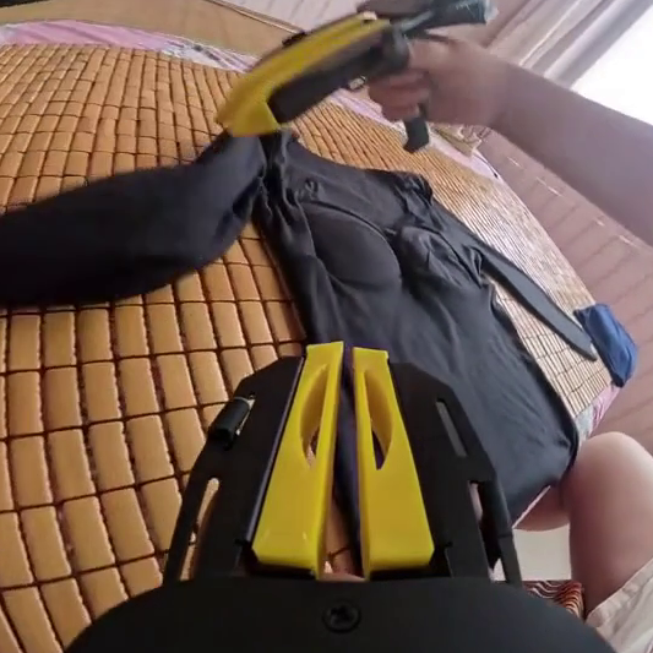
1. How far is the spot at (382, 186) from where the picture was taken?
about 0.558 metres
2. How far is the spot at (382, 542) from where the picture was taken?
about 0.059 metres
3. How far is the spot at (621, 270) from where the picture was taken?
about 1.286 metres
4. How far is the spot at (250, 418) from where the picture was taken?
about 0.088 metres
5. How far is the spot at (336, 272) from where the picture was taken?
about 0.345 metres
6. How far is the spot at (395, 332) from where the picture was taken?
about 0.351 metres
